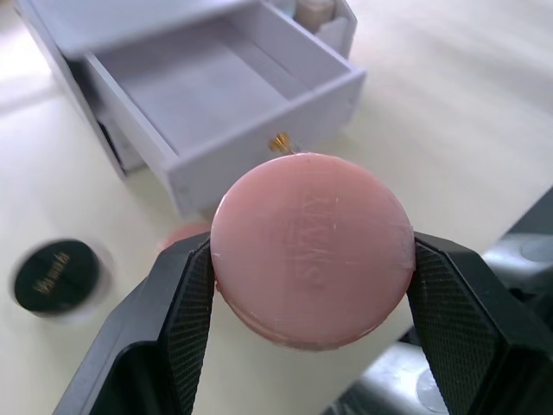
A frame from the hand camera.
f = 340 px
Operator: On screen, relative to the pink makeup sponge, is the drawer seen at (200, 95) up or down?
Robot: up
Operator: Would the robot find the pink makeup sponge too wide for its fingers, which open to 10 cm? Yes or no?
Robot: No
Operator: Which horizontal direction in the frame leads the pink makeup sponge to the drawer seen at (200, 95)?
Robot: left
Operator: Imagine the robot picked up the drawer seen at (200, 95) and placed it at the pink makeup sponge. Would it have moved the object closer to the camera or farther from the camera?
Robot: closer
